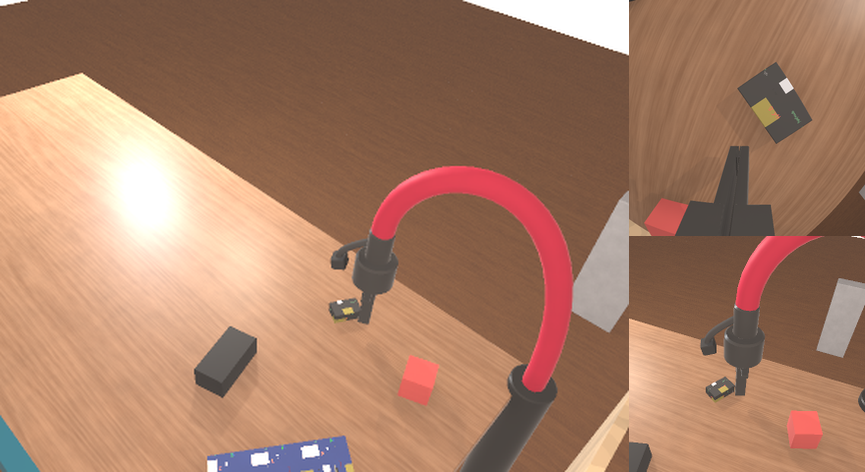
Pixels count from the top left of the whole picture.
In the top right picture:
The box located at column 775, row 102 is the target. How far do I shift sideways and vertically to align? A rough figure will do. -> The planar move that aligns the end effector with the box located at column 775, row 102 is 1 inch right and 2 inches up.
